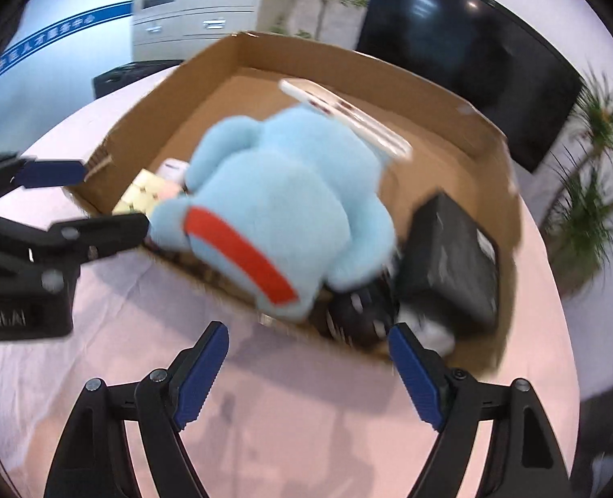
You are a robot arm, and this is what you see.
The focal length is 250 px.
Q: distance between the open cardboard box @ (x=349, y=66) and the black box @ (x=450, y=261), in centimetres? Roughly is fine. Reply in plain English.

From the open cardboard box @ (x=349, y=66) to the black box @ (x=450, y=261) it is 32 centimetres.

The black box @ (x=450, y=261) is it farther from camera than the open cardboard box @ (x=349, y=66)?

No.

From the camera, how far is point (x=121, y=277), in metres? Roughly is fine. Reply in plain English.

Point (x=121, y=277) has a depth from the camera of 0.20 metres.

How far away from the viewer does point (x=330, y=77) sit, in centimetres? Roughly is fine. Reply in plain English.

The estimated depth of point (x=330, y=77) from the camera is 32 centimetres.

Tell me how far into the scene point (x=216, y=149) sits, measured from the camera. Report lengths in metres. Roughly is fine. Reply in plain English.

Point (x=216, y=149) is at a depth of 0.19 metres.

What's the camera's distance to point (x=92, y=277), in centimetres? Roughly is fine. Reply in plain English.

Point (x=92, y=277) appears at a camera distance of 19 centimetres.

